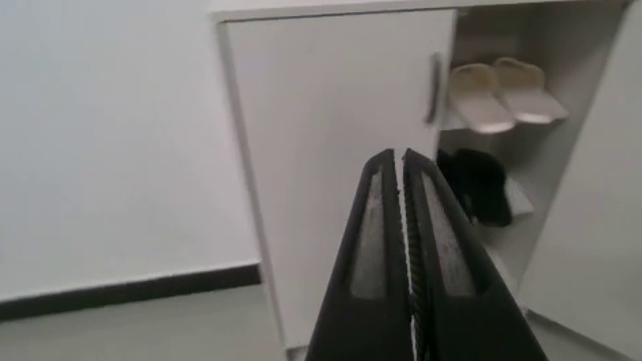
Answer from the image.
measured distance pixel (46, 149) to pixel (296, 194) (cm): 46.2
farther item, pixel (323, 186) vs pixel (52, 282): pixel (52, 282)
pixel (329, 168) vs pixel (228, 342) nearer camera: pixel (329, 168)
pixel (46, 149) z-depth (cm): 74.7
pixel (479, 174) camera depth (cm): 75.6
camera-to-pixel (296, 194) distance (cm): 53.2
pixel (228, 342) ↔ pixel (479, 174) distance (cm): 59.3
